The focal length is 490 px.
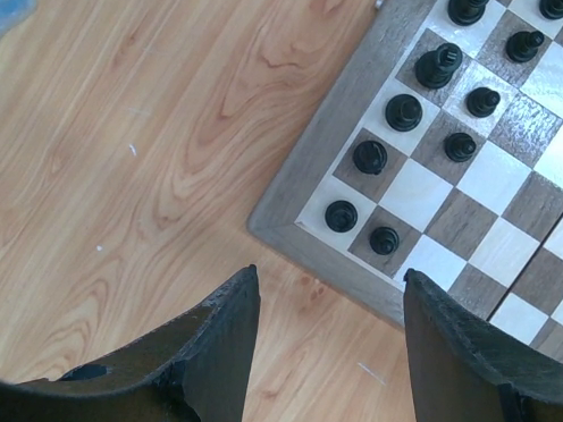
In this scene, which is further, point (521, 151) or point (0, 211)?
point (0, 211)

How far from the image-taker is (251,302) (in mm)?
133

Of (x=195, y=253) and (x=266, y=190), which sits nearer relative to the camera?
(x=266, y=190)

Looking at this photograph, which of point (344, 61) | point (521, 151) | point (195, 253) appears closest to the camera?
point (521, 151)

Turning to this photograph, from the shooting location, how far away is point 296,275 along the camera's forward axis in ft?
0.985

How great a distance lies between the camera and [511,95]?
25.0 centimetres

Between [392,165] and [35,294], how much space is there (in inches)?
9.14

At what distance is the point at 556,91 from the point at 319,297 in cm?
17.7

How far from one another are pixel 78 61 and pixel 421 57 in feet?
0.643

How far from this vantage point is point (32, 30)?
30.1cm

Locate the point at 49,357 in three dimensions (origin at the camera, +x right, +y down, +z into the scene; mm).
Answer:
(-146, 93, 324)

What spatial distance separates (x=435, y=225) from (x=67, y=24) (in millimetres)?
239

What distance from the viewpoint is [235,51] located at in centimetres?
28.9

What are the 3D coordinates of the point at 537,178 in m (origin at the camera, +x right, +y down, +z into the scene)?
(0.139, -0.018, 0.252)

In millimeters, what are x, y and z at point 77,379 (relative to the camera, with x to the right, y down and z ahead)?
(-29, 24, 72)

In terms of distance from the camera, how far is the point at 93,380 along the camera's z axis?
0.070 m

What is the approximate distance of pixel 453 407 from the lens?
0.277 feet

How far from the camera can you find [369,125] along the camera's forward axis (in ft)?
0.855

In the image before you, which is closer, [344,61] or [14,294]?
[344,61]

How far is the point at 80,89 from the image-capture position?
11.88 inches

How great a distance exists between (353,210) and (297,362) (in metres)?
0.108

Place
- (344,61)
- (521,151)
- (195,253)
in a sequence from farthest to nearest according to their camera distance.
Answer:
(195,253), (344,61), (521,151)

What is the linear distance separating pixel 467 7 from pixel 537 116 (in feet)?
0.224
